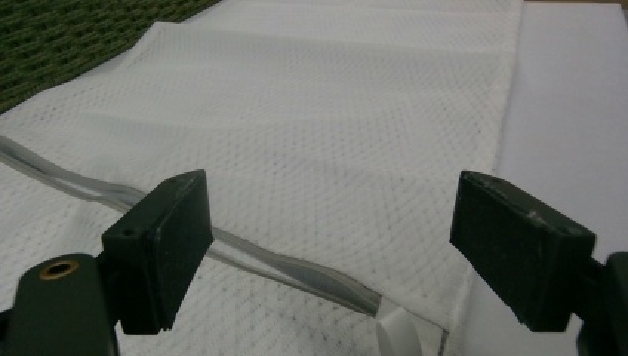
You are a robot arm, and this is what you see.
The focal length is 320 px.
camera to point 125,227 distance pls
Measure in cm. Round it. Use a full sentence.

The distance from the camera to point 125,227 is 7 cm.

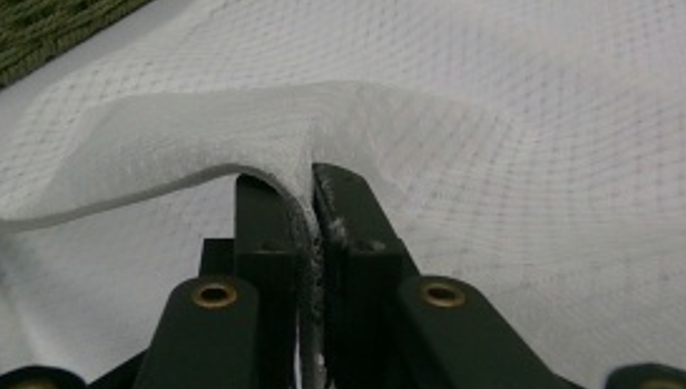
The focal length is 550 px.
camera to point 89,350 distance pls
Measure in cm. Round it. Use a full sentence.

The distance from the camera to point 89,350 is 16 cm.

